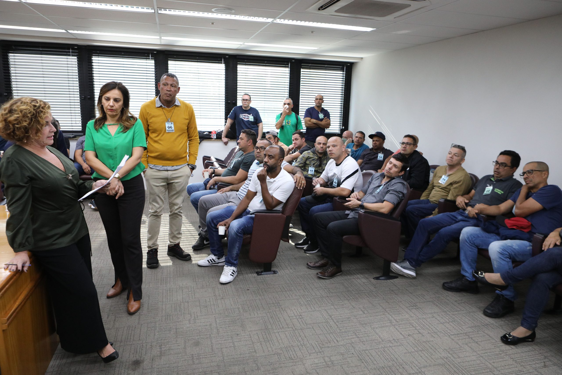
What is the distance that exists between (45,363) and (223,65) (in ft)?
20.9

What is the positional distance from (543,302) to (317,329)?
4.98 feet

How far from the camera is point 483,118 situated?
466 centimetres

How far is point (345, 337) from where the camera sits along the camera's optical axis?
2.47m

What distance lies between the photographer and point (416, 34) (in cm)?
494

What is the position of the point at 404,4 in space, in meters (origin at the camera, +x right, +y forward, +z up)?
(1.20, 3.50, 1.78)

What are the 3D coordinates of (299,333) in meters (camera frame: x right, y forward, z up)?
(0.13, 2.49, -1.01)

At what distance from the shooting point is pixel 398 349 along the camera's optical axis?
235 cm

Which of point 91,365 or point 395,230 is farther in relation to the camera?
point 395,230

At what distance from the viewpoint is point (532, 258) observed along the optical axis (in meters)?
2.53

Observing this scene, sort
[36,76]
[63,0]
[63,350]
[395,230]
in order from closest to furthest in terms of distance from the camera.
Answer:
[63,350], [395,230], [63,0], [36,76]

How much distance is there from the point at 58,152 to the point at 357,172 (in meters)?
2.71

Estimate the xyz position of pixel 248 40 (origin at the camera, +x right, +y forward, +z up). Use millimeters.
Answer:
(-547, 5984, 2447)

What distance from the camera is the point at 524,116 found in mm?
4141

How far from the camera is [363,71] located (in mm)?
7488

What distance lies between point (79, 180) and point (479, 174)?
15.3ft

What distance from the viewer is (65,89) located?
6.75 meters

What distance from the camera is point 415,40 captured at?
17.5 ft

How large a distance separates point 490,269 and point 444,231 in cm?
85

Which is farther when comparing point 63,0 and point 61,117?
point 61,117

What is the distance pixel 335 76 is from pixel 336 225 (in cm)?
553

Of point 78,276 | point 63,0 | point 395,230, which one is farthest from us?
point 63,0

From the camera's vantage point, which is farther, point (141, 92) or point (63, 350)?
point (141, 92)
